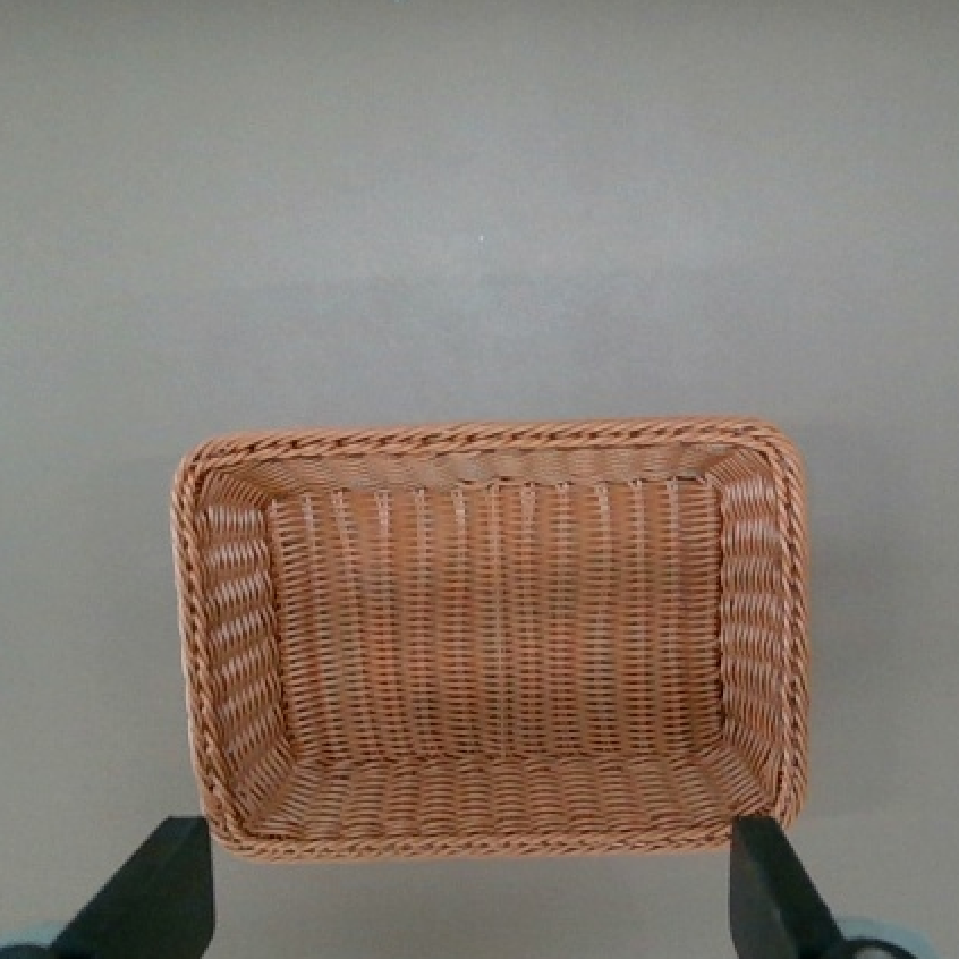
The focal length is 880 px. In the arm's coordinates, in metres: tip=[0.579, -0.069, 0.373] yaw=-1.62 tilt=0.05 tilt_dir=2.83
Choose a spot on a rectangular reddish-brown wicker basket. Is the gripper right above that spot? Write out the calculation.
Rectangular reddish-brown wicker basket: pixel (472, 640)
Spot straight below the gripper: (520, 521)
Error right in the picture ≈ -0.030 m
Error up in the picture ≈ -0.074 m
Picture right, in the arm's axes = (cos(yaw), sin(yaw)) = (cos(-1.62), sin(-1.62)) = (-0.049, -0.999)
Picture up, in the arm's axes = (-sin(yaw), cos(yaw)) = (0.999, -0.049)
Move = error right · picture right + error up · picture up = -0.030 · (-0.049, -0.999) + (-0.074) · (0.999, -0.049) = (-0.072, 0.034) m
Goal = tip + move = (0.579, -0.069) + (-0.072, 0.034) = (0.507, -0.035) m
Distance to move = √((-0.072)² + 0.034²) = 0.080 m
Lined up (within 0.02 m)? 0.080 ≥ 0.02, so no
